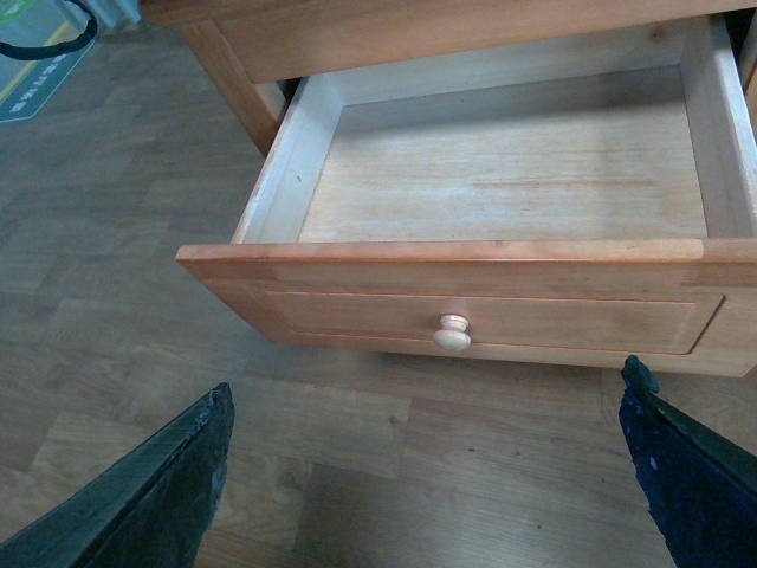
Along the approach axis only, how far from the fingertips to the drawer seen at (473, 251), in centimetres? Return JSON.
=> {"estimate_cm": 15.7}
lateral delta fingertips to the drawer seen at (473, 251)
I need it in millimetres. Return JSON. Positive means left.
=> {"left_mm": -43}
